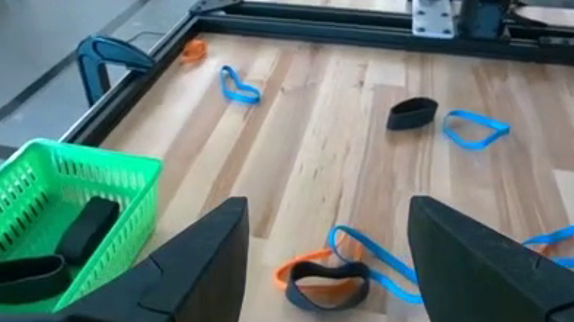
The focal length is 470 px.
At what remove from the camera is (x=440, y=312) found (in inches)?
3.54

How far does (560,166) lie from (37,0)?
3447 mm

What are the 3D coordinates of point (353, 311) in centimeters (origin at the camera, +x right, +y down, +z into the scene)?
(4.3, 9.6, 30.7)

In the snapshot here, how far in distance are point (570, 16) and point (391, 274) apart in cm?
53.5

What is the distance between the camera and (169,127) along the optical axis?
0.47 metres

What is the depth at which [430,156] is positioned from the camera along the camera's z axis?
16.78 inches

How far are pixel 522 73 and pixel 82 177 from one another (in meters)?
0.48

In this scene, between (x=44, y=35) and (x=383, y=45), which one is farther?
(x=44, y=35)

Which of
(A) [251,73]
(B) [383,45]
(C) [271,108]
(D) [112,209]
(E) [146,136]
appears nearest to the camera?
(D) [112,209]

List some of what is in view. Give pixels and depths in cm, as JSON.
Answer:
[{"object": "green basket", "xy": [13, 235], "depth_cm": 34.2}]

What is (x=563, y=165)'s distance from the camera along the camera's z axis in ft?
1.35

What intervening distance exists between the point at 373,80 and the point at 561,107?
19.6 cm

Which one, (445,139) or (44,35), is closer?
(445,139)

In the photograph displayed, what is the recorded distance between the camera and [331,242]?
32.9 centimetres

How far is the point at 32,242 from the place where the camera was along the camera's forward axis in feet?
1.14

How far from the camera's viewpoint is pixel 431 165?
41.5 cm

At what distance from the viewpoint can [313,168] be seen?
1.368ft

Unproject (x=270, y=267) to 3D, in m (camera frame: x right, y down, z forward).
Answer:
(-0.012, 0.074, 0.335)
